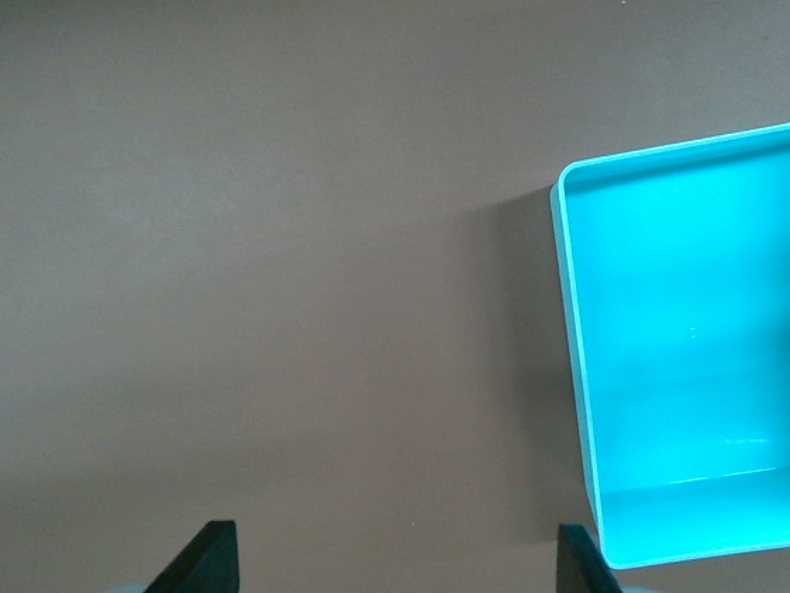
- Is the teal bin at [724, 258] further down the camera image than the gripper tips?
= no
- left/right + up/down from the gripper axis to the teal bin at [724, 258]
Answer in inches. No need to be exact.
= 10 right; 4 up
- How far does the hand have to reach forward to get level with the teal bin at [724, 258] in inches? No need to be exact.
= 13
